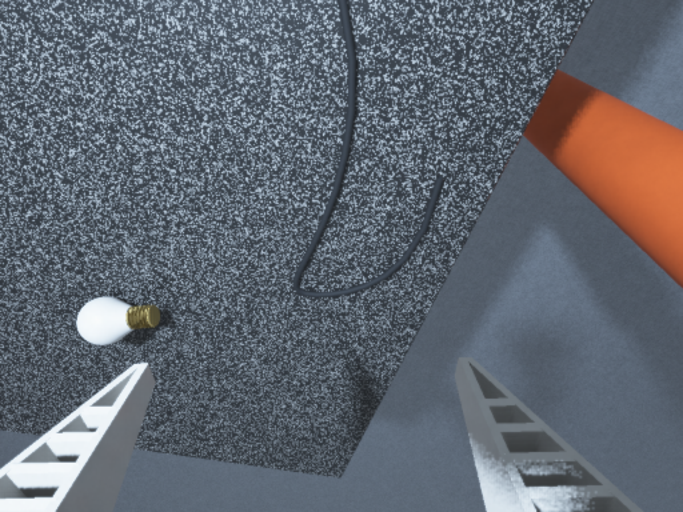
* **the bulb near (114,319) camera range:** 29.2 cm
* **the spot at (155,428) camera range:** 41.5 cm
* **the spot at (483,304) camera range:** 151.8 cm
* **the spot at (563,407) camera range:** 187.2 cm
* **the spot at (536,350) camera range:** 165.6 cm
